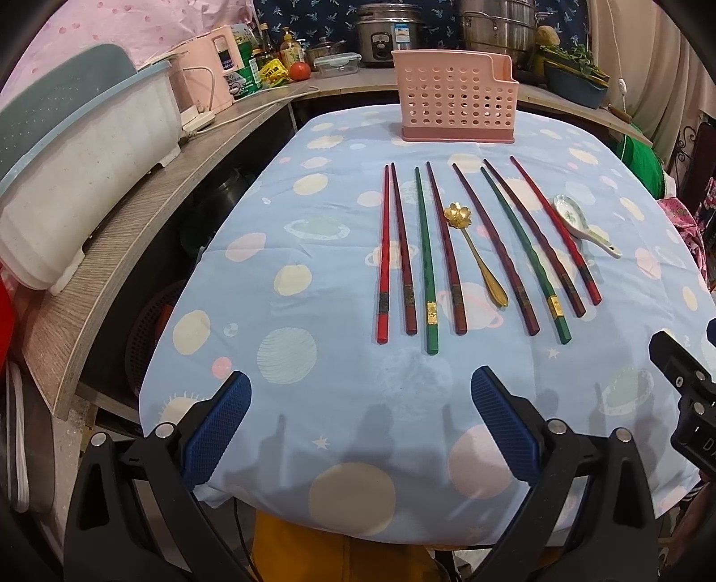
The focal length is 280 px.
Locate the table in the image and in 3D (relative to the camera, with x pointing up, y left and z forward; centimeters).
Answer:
[313,372], at (-5.6, 3.1, 18.2)

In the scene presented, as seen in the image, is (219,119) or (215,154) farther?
(219,119)

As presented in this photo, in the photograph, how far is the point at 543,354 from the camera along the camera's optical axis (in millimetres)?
159

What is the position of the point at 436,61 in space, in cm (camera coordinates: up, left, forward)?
(30.6, -10.3, 26.1)

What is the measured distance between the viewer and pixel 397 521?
11.6cm

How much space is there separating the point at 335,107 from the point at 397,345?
2.248 ft

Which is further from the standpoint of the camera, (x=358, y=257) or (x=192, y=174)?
(x=192, y=174)

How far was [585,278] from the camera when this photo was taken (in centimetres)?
18.3

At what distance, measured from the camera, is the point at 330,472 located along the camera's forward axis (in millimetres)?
140

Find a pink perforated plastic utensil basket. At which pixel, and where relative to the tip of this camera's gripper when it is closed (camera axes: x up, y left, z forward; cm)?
(457, 105), offset (30.0, -14.1, 18.1)

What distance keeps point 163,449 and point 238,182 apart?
2.017 feet

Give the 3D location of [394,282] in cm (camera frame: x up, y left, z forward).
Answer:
(0.6, -2.8, 21.8)

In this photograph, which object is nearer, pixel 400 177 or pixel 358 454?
pixel 358 454

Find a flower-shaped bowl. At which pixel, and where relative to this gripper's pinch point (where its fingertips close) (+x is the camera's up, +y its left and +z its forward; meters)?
(477, 253), offset (0.067, -0.103, 0.091)

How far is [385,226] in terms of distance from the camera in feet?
0.83

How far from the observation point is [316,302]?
21.7 cm

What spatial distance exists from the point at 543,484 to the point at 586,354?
166 millimetres

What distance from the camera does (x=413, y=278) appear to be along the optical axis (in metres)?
0.22

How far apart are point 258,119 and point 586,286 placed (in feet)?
1.74

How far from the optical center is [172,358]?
8.00 inches
